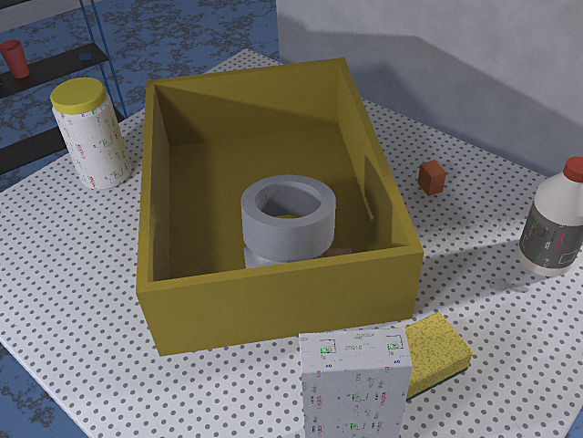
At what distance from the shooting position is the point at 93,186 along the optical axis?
34.46 inches

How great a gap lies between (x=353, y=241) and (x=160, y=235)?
9.95 inches

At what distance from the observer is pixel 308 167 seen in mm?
897

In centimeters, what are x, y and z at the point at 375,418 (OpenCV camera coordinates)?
(7.5, 17.7, 52.2)

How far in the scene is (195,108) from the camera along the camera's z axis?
2.968ft

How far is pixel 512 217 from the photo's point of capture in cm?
80.9

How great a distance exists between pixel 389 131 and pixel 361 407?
55.1 cm

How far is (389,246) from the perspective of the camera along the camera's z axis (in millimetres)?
717

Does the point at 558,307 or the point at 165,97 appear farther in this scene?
the point at 165,97

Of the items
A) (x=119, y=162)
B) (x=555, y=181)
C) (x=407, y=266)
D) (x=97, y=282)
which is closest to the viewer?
(x=407, y=266)

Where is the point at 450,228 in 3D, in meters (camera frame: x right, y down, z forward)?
(0.216, 0.013, 0.799)

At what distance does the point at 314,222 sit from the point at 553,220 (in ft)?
0.92

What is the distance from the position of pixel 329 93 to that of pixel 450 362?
47.5 centimetres

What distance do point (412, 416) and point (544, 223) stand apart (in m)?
0.27

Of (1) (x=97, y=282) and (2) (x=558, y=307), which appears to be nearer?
(2) (x=558, y=307)

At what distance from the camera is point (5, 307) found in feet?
2.42

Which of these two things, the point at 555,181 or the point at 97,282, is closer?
the point at 555,181

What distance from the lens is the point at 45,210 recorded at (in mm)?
860

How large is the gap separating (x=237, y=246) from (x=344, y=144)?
0.851 ft

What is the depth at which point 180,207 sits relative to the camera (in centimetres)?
84.7

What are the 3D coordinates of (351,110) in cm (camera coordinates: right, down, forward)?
(8.5, -15.4, 83.9)

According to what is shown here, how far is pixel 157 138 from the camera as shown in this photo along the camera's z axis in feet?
2.69

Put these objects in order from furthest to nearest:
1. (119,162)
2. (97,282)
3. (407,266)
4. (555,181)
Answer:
(119,162), (97,282), (555,181), (407,266)
